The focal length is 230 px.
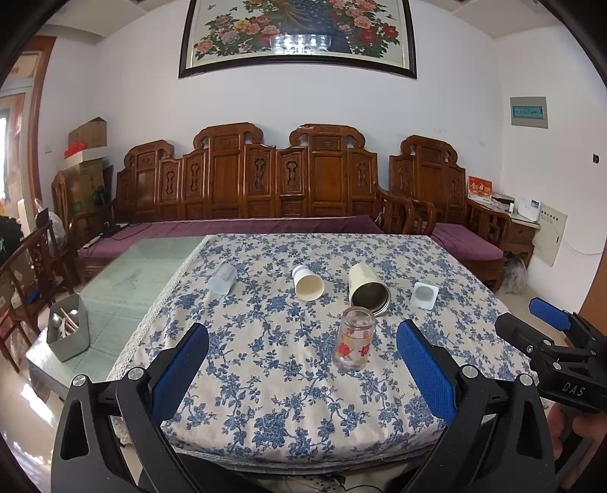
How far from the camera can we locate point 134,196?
1.509 m

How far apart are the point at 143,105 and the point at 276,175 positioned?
135.9 centimetres

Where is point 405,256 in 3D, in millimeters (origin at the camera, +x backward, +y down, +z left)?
(-786, -5, -370)

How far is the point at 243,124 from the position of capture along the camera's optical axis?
1.394m

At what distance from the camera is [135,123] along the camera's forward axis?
1.335 meters

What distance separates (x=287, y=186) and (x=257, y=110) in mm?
606

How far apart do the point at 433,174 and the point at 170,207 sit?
200.8cm

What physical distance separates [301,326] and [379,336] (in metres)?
0.164

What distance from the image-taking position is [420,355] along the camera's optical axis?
8.6 centimetres

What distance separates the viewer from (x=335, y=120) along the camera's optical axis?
1.426 metres

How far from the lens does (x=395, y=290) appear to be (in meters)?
0.594

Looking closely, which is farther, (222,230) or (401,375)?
(222,230)

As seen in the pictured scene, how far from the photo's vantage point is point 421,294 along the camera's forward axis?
519 mm

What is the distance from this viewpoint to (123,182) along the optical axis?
1.469 metres

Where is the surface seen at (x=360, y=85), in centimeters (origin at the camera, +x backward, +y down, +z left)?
(-131.0, -123.7, -41.3)

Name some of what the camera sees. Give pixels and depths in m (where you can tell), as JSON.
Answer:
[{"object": "blue floral tablecloth", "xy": [266, 360], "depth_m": 0.389}, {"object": "small white pot", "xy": [424, 295], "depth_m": 0.516}, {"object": "cream steel-lined tumbler", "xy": [367, 288], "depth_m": 0.509}, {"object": "frosted plastic cup", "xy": [223, 279], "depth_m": 0.559}, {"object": "grey utensil holder", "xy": [68, 332]}, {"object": "white paper cup", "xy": [308, 283], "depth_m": 0.546}]

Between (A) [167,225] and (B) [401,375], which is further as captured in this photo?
(A) [167,225]

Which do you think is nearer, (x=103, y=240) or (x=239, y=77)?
(x=103, y=240)
